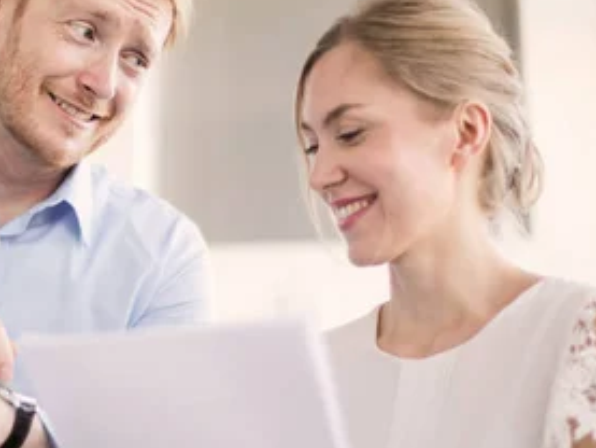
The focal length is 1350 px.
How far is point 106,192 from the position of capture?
5.52 feet

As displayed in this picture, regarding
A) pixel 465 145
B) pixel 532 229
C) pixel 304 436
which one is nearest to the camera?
pixel 304 436

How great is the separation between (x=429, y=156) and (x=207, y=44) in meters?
2.38

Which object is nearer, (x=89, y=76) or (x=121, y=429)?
(x=121, y=429)

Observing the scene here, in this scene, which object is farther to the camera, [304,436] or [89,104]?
[89,104]

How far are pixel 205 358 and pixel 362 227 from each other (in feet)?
1.87

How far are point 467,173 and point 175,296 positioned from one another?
385 millimetres

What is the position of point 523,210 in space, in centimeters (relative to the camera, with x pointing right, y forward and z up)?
(25, 154, 2)

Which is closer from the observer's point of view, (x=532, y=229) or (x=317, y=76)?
(x=317, y=76)

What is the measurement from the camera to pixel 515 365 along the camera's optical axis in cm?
130

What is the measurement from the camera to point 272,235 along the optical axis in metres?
3.56

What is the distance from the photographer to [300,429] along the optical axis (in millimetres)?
880

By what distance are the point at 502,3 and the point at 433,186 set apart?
2.38 meters

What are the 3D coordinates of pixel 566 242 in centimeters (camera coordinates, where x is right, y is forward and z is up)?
(66, 342, -5)

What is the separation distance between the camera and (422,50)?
145 centimetres

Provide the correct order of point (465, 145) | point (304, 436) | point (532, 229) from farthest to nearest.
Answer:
1. point (532, 229)
2. point (465, 145)
3. point (304, 436)

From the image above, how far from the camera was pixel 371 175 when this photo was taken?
1.41m

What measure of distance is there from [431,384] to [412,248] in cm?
15

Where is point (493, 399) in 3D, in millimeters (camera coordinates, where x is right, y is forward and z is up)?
(186, 1302, -168)

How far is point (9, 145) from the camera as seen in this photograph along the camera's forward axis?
1649 mm

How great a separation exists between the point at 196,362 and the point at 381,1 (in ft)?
2.40

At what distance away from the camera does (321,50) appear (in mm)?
1526

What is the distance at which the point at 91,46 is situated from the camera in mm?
1715
